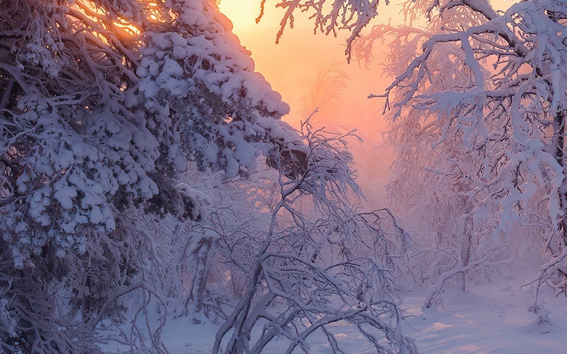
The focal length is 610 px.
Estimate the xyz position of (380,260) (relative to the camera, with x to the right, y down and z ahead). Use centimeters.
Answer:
(152, 129, 935)

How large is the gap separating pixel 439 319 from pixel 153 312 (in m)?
9.46

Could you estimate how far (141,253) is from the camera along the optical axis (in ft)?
32.7

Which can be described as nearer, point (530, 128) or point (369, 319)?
point (530, 128)

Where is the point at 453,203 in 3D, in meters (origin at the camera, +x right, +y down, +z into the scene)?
(5.75, 0.92, 19.83)

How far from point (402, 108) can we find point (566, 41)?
1.77 meters

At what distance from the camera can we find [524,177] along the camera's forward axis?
18.2 ft

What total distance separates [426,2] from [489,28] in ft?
45.3

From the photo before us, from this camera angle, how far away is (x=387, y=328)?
8231 mm

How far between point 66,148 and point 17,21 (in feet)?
7.56

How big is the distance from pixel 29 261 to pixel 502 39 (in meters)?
6.09

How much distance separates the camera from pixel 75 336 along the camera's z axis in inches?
377

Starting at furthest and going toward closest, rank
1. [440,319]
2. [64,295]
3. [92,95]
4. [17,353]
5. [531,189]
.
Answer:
1. [440,319]
2. [64,295]
3. [17,353]
4. [92,95]
5. [531,189]

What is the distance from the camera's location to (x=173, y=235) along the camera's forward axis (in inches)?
617

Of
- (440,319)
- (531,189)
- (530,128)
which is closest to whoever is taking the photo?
(531,189)

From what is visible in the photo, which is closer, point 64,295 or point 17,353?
point 17,353

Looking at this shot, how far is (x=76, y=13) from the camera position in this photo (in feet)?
26.2

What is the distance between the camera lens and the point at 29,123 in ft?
24.6

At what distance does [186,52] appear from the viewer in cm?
732

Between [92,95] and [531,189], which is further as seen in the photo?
[92,95]

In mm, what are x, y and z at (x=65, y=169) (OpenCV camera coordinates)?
(-2170, -98, 6793)

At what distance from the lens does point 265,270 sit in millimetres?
8774

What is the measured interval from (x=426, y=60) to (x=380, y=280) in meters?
3.70
